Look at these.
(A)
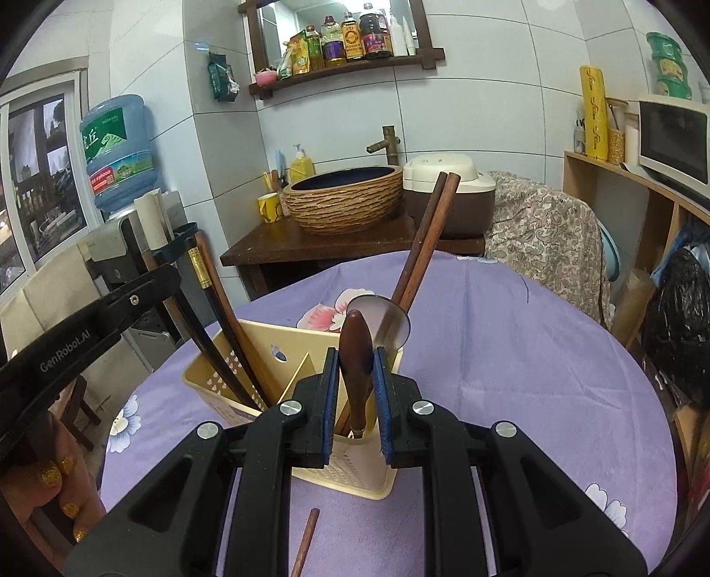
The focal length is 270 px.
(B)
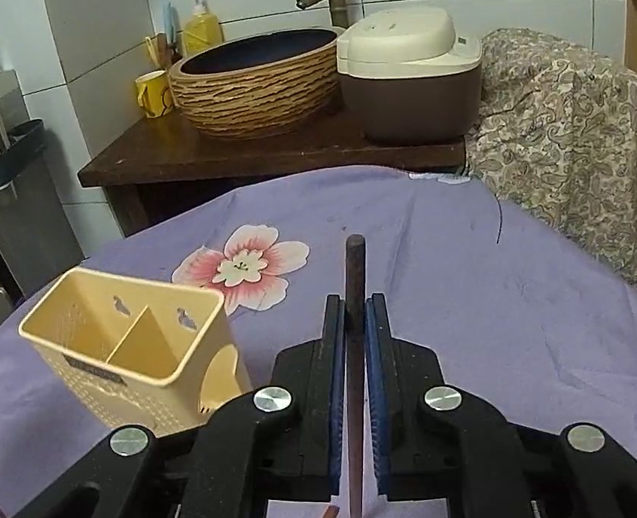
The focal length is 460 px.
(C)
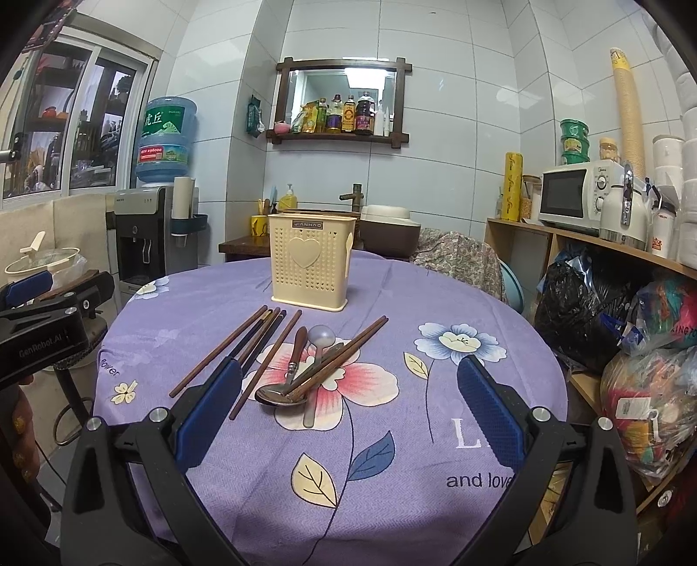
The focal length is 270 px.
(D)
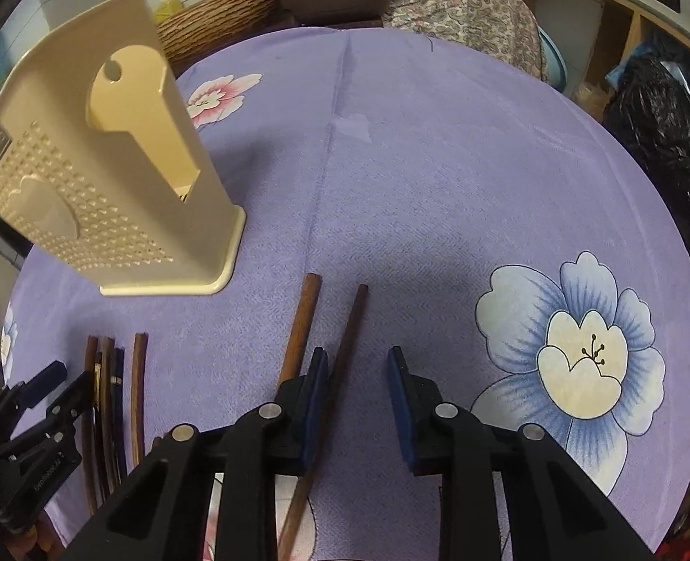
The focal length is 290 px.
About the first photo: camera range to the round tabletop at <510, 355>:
0.302 metres
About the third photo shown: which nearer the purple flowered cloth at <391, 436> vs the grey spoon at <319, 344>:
the purple flowered cloth
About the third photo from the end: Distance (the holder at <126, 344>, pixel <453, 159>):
0.580 metres
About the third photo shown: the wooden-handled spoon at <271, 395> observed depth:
0.222 metres
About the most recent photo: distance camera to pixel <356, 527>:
0.094 metres
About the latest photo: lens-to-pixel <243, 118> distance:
0.237 metres
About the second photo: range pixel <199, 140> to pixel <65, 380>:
0.690 metres
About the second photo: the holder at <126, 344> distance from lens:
0.290 metres
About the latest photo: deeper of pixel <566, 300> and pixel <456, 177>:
pixel <456, 177>
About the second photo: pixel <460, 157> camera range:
0.704 metres
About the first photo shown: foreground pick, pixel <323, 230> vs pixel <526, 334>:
pixel <526, 334>
